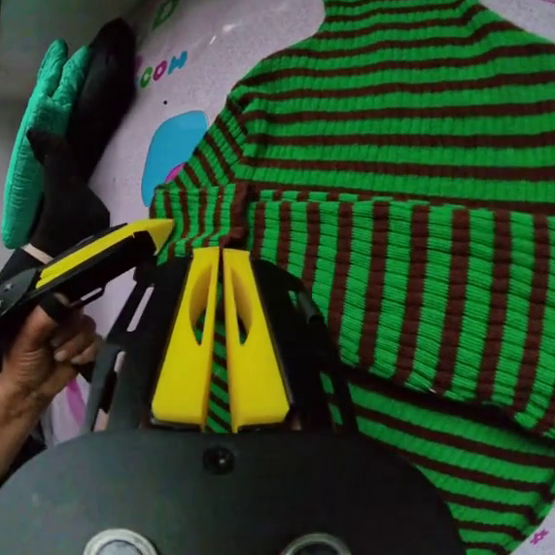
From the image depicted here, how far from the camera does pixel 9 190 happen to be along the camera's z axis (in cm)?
34.5

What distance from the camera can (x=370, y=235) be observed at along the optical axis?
0.407ft

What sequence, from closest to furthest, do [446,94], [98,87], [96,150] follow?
[446,94] < [98,87] < [96,150]

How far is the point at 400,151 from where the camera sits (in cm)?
12.7

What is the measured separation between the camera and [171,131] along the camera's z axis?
25.1cm

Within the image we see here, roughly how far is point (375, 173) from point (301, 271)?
0.214 ft

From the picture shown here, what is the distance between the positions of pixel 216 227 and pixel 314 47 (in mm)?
145

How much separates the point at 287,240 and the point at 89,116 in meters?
0.396

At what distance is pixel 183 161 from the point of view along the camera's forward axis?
0.774ft

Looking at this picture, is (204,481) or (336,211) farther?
(336,211)

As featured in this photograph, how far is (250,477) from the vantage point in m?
0.046

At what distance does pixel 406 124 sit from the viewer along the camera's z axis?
124 mm

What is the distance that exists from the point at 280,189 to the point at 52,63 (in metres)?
0.517

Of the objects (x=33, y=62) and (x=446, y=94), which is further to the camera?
(x=33, y=62)

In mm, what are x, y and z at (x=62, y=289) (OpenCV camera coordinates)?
(-133, 11, 136)

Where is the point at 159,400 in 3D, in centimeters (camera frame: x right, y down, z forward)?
(-2.7, 3.1, 6.0)

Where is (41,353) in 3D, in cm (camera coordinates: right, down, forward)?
(-16.5, 6.1, 14.4)

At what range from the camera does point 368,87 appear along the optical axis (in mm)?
133

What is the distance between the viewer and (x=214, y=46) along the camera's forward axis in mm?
218

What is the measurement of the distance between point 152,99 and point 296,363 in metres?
0.368

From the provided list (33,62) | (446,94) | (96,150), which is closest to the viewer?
(446,94)

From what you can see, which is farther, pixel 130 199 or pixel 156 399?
pixel 130 199

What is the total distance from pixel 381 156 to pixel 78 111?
0.439m
